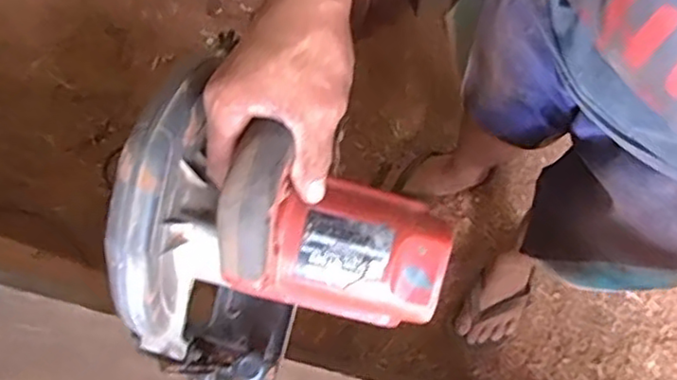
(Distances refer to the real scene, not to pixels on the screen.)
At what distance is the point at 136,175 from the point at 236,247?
0.078 metres

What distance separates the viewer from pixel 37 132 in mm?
1420

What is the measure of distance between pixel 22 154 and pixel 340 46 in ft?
4.010

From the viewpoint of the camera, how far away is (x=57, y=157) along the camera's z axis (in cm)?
139.9

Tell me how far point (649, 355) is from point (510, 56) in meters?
0.858

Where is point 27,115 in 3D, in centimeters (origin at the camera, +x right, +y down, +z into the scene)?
(-69.7, -16.8, 143.5)

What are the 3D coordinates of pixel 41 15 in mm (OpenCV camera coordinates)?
(-699, -410, 1507)

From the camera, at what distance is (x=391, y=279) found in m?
0.440

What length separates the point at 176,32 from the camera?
1544 mm

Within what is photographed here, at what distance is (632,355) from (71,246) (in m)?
1.127

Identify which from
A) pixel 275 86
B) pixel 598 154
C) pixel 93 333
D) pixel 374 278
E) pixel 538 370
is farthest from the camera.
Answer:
pixel 538 370

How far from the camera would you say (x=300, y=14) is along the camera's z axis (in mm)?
380

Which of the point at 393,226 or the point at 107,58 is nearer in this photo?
the point at 393,226

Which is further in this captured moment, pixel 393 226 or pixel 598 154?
pixel 598 154

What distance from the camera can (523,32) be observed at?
0.687 meters

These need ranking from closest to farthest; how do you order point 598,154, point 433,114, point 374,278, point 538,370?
point 374,278 < point 598,154 < point 538,370 < point 433,114

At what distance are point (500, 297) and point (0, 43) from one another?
1.238 m

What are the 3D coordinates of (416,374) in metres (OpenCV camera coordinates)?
(0.142, 0.339, 1.209)

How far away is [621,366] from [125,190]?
3.819 feet

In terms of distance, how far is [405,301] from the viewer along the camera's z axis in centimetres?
44.3

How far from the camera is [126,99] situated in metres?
1.483

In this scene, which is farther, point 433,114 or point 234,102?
point 433,114

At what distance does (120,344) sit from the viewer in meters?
0.571
